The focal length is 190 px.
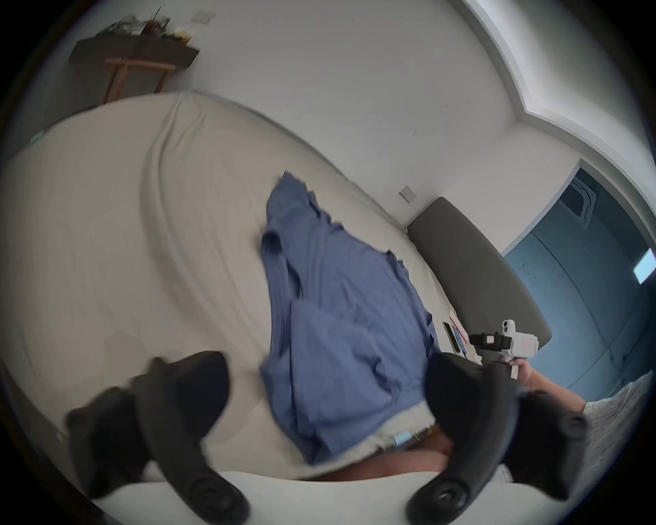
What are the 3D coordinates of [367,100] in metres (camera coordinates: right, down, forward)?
(0.267, -1.108, 1.001)

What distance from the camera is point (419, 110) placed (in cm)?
104.4

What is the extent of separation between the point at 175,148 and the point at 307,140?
3.563 ft

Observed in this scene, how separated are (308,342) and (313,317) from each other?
4.2cm

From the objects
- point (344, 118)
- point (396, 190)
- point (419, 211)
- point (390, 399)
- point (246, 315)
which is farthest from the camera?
point (419, 211)

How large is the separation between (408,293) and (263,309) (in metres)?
0.539

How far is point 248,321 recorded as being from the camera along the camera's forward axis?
0.729ft

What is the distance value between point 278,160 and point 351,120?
2.677ft

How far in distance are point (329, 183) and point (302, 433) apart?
97.2 centimetres

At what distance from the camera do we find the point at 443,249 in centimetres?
136.0

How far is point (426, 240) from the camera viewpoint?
5.006 ft

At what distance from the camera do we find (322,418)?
0.183 metres

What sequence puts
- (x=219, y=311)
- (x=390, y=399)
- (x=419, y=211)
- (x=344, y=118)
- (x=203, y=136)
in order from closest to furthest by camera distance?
(x=219, y=311)
(x=390, y=399)
(x=203, y=136)
(x=344, y=118)
(x=419, y=211)

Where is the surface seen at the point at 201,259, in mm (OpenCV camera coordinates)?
(-168, -4, 223)

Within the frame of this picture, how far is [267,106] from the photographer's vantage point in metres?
0.965

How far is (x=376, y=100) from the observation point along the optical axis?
3.282 feet

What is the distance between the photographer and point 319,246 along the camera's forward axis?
1.406 feet

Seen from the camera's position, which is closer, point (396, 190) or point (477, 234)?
point (477, 234)

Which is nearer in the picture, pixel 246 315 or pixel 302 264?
pixel 246 315

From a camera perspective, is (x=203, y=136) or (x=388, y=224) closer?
(x=203, y=136)

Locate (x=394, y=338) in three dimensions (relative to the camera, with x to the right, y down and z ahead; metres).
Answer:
(0.153, 0.173, 0.411)

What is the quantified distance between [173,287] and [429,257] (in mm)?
1619

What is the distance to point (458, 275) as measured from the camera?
1.185 metres
